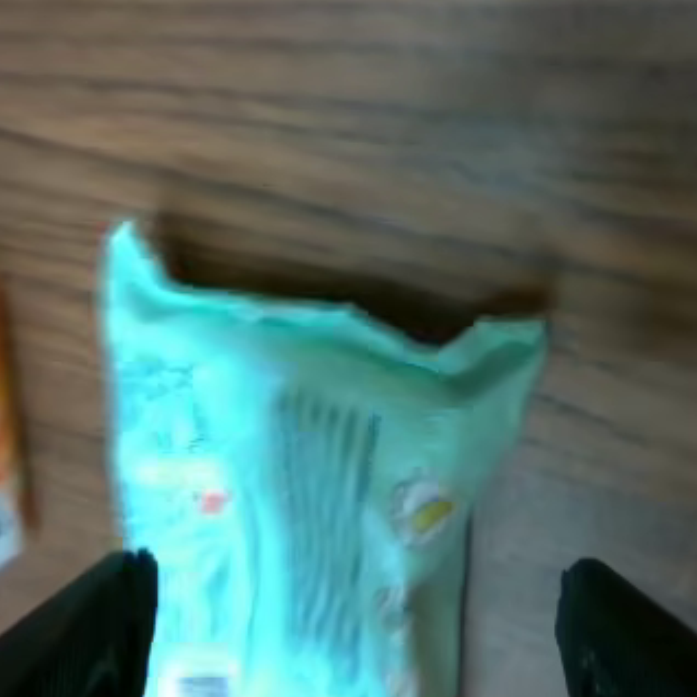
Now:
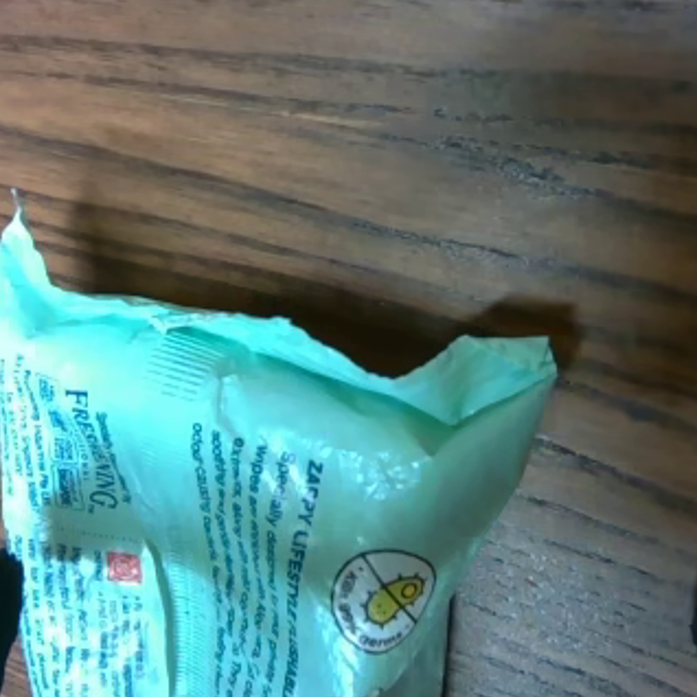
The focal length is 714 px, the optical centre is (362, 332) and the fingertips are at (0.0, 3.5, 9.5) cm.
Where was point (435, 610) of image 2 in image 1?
[459, 521]
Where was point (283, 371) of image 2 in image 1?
[345, 351]
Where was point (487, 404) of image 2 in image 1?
[498, 370]
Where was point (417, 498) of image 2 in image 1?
[446, 441]
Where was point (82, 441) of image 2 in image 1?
[183, 407]
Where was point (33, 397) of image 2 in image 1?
[142, 373]
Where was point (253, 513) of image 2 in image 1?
[322, 457]
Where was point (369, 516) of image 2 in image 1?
[411, 454]
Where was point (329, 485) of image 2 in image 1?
[383, 433]
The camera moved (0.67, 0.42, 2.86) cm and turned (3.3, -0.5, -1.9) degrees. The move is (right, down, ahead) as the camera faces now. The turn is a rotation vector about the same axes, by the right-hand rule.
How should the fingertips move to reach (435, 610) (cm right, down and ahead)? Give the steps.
In image 1: (459, 521)
Lens distortion: small
Without the rotation = (459, 521) rotated by (-3.3, 0.5, 1.9) degrees = (460, 569)
Shift in y = 569 - 610 = -41 px
Pixels from centre = 569 - 332 = 237 px
Depth = (focal length * move down - pixels from centre * move ahead) / shift = (714 * 0.42 - 237 * 2.86) / (-41) = (299.88 - 677.82) / (-41) = -377.94 / (-41) = 9.2 cm
Right of the camera = (x - centre x) * depth / focal length = (435 - 362) * 9.2 / 714 = 0.9 cm
Down from the camera = (y - centre y) * depth / focal length = (610 - 332) * 9.2 / 714 = 3.6 cm
From the fingertips = (right, down, depth) - fingertips = (0.9, 3.6, 9.2) - (0.0, 3.5, 9.5) = (0.9, 0.1, -0.3) cm
Would the fingertips close on that exact spot? yes
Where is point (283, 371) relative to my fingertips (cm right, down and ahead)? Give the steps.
In image 1: (345, 351)
Lens distortion: small
Without the rotation = (345, 351) rotated by (-3.3, 0.5, 1.9) degrees = (350, 392)
Shift in x = 350 - 283 = 67 px
Pixels from centre = 350 - 362 = -12 px
Depth = (focal length * move right - pixels from centre * move ahead) / shift = (714 * 0.67 - (-12) * 2.86) / 67 = (478.38 - (-34.32)) / 67 = 512.7 / 67 = 7.7 cm
Right of the camera = (x - centre x) * depth / focal length = (283 - 362) * 7.7 / 714 = -0.9 cm
Down from the camera = (y - centre y) * depth / focal length = (371 - 332) * 7.7 / 714 = 0.4 cm
From the fingertips = (right, down, depth) - fingertips = (-0.9, 0.4, 7.7) - (0.0, 3.5, 9.5) = (-0.9, -3.1, -1.8) cm
Would the fingertips close on that exact spot? no
